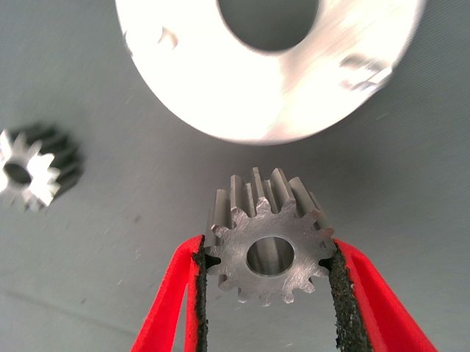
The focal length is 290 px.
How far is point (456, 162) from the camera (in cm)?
15.9
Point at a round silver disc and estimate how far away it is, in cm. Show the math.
Position in the image: (221, 103)
Opposite edges: (139, 72), (391, 72)
Apparent size = 391 - 139 = 252 px
True size ~ 12.2 cm
Distance from the camera = focal length * true size / apparent size = 290 * 12.2 / 252 = 14.0 cm
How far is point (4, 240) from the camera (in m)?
0.18
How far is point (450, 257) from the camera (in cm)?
18.2
